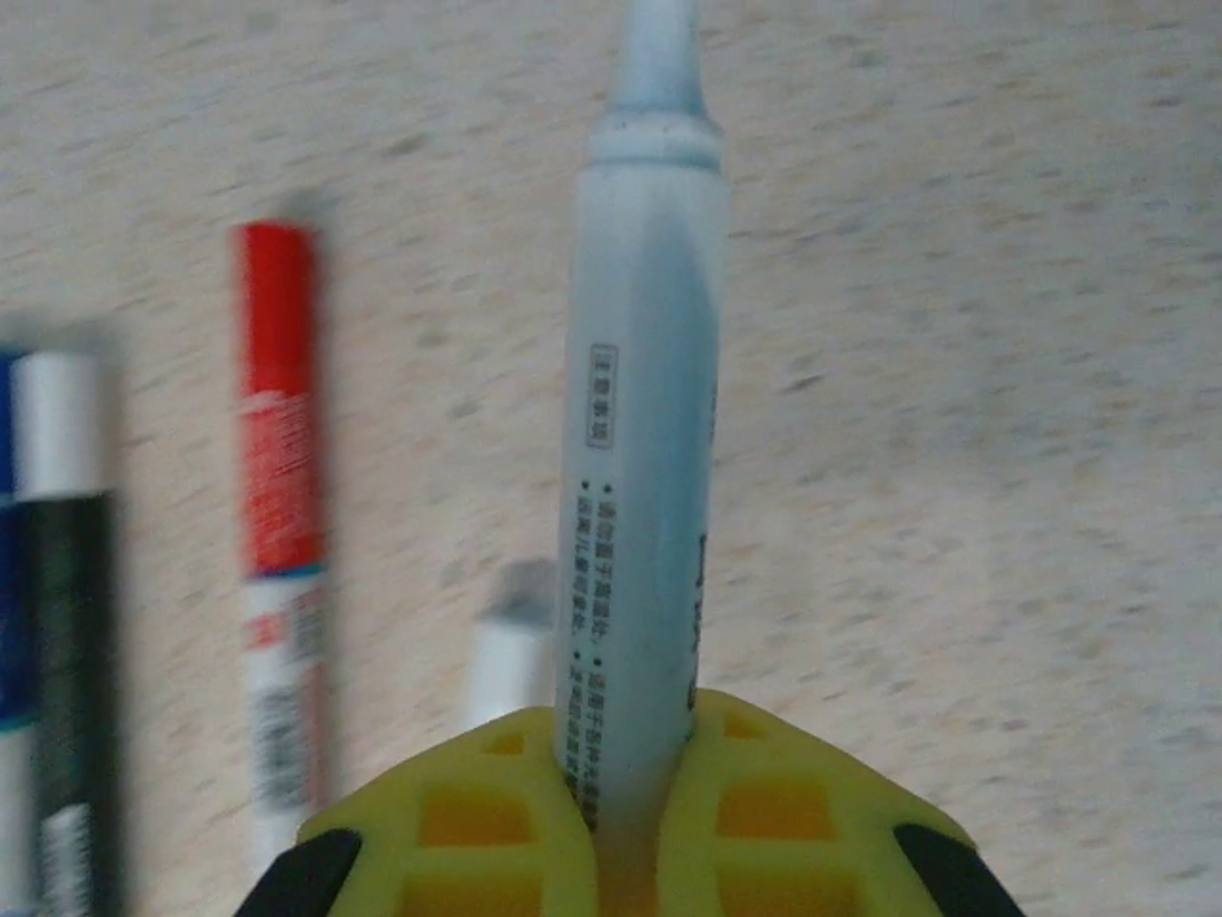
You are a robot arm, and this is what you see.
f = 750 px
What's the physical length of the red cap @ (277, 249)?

0.035m.

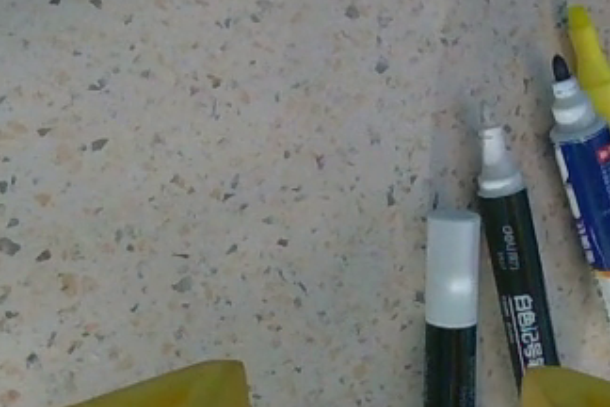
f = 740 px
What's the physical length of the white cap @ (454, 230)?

0.033m.

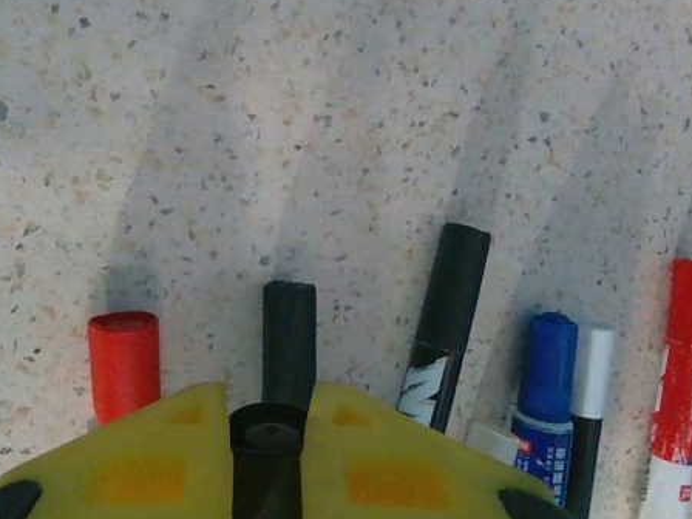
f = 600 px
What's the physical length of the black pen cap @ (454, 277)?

0.038m.

